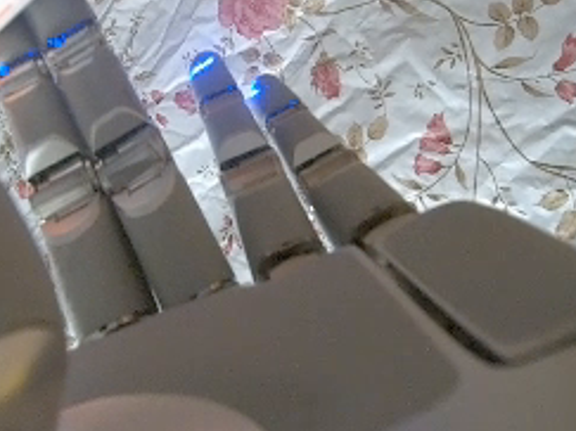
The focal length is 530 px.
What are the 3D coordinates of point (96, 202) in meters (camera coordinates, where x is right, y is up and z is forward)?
(-0.044, 0.003, 0.116)

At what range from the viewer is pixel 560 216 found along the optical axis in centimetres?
50.6

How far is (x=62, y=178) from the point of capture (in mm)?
116

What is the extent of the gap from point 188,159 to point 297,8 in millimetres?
206

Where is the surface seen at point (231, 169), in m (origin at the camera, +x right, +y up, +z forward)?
(-0.015, 0.010, 0.127)

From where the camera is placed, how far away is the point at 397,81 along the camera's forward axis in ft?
1.776

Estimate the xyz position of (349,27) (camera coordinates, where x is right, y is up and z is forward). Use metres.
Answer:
(0.059, 0.181, 0.559)

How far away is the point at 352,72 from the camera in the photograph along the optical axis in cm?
55.9

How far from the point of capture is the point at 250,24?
0.589 m

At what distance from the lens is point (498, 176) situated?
519mm

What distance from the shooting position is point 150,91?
638 mm

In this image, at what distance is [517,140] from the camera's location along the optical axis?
1.673 feet

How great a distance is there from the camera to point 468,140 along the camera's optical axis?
20.62 inches

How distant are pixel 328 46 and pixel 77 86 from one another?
1.568 feet

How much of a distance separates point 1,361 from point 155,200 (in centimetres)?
7.7
